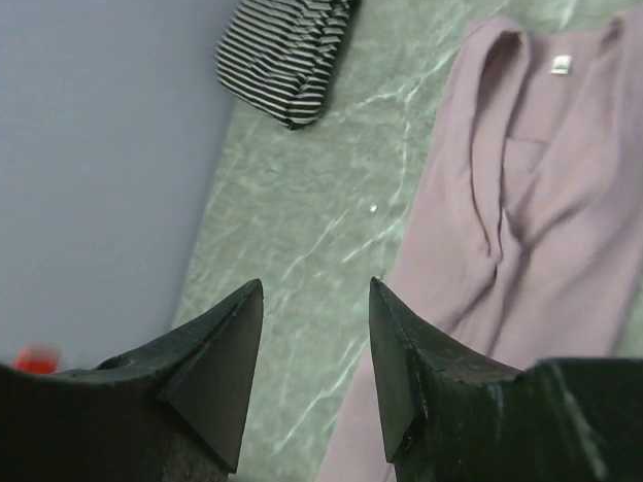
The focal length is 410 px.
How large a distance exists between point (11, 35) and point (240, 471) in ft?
1.96

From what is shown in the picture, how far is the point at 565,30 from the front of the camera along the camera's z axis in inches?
12.07

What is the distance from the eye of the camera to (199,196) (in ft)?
2.25

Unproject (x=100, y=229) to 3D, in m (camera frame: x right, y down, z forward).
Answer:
(-0.332, -0.018, 0.610)

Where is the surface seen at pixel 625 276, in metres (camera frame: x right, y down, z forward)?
(0.203, 0.024, 0.264)

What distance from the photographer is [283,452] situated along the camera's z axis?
0.47 meters

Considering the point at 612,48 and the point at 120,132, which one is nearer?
the point at 612,48

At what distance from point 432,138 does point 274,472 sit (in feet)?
1.36

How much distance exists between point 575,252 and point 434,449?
0.28m

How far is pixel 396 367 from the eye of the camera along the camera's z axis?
0.09 m

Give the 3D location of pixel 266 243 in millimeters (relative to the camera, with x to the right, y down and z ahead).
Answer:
(-73, 3, 538)

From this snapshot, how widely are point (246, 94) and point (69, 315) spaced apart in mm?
433

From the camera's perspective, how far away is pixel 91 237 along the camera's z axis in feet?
1.99

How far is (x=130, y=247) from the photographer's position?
2.127ft

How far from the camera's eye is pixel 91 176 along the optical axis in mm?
576

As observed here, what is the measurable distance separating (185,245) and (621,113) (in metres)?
0.62

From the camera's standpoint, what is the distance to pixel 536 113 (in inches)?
12.43

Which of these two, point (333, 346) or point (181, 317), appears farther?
point (181, 317)

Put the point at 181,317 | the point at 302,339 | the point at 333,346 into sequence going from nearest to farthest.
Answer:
the point at 333,346, the point at 302,339, the point at 181,317

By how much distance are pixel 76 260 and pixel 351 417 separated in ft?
1.53

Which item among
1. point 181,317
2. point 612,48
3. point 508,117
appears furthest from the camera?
point 181,317

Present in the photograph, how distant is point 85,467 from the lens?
0.163 feet

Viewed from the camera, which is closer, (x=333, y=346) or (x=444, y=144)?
(x=444, y=144)
